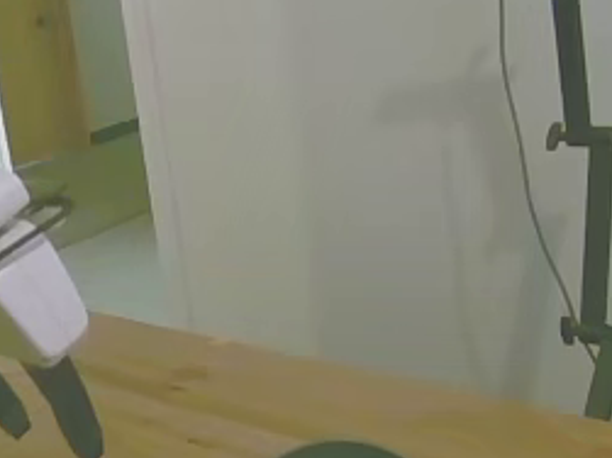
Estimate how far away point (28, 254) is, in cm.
54.1
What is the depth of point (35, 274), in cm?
54.1
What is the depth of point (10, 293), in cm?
53.0
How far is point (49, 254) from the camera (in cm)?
54.9
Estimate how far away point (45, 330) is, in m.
0.542
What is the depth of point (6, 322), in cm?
55.5
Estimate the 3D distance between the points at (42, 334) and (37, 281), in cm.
3.0
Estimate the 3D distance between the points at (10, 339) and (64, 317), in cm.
3.9
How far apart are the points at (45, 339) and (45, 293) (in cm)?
2.6
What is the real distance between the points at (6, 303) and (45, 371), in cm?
7.9
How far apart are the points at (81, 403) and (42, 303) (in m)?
0.107
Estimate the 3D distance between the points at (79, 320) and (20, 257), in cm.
5.3
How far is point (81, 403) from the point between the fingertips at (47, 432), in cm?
6.3
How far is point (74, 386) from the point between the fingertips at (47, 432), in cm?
7.4
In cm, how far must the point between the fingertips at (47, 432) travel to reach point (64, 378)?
8.1
